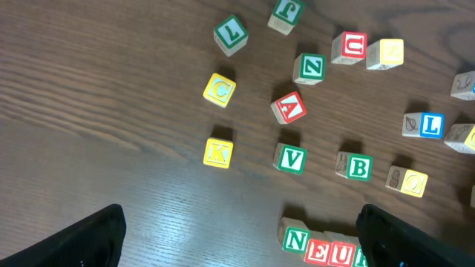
Q1. which way to nudge the arm for the red-lettered cube at (287, 107), left or right
A1. right

Q2. Work out how far left or right the yellow block at (221, 86) is from the claw. Answer in inches.
A2. left 0.8

Q3. Tell me how to nudge the arm so it's aiming right at the small wooden cube at (384, 58). Answer in inches.
A3. right 6.9; up 1.1

